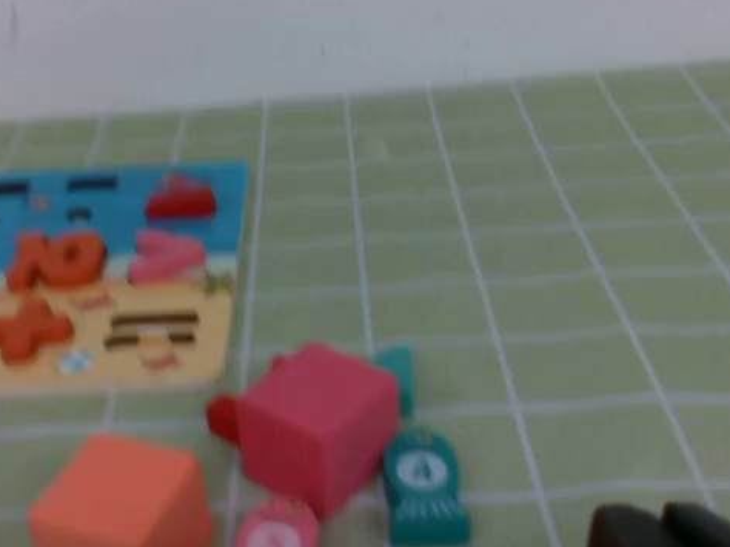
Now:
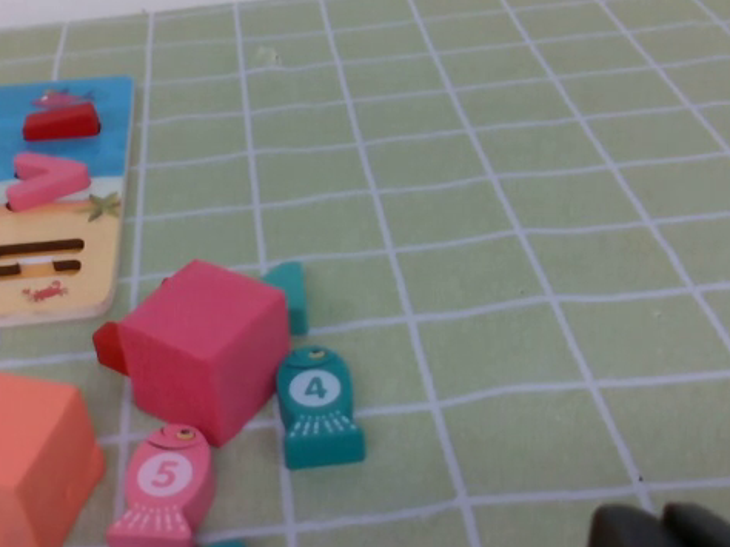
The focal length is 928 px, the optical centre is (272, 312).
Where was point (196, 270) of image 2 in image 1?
[313, 352]
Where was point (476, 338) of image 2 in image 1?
[584, 431]
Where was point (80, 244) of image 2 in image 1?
[195, 317]
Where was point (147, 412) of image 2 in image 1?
[255, 482]
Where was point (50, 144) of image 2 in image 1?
[169, 223]
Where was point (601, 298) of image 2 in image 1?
[713, 398]
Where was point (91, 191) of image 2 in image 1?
[207, 269]
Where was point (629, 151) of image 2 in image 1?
out of view
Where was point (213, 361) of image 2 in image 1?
[325, 436]
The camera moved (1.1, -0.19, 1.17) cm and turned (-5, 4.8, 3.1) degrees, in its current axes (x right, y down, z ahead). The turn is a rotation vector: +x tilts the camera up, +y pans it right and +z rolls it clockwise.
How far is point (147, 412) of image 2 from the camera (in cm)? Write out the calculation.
In image 1: (255, 482)
Lens distortion: small
Corrected for the turn = (255, 482) rotated by (5, -4.8, -3.1) degrees = (185, 403)
Shift in x = 185 - 147 = 38 px
Pixels from centre = 185 - 272 = -87 px
Depth = (focal length * move right - pixels from centre * move ahead) / shift = (928 * 1.1 - (-87) * 1.17) / 38 = (1020.8 - (-101.79)) / 38 = 1122.59 / 38 = 29.5 cm
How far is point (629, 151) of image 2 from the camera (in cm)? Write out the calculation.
In image 1: out of view, so can't triangulate
Depth by eye: about 41.0 cm
